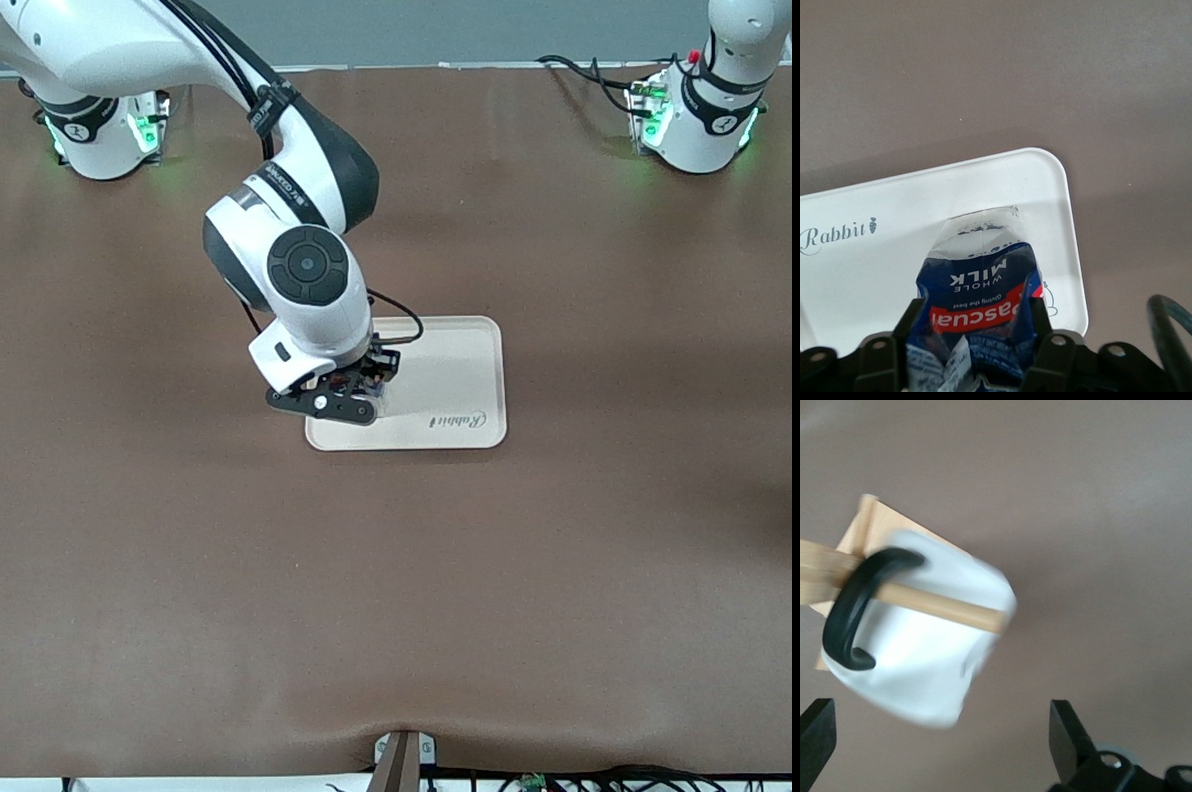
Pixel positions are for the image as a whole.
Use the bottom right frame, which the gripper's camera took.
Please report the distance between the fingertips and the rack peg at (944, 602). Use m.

~0.054 metres.

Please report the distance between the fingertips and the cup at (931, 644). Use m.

~0.040 metres.

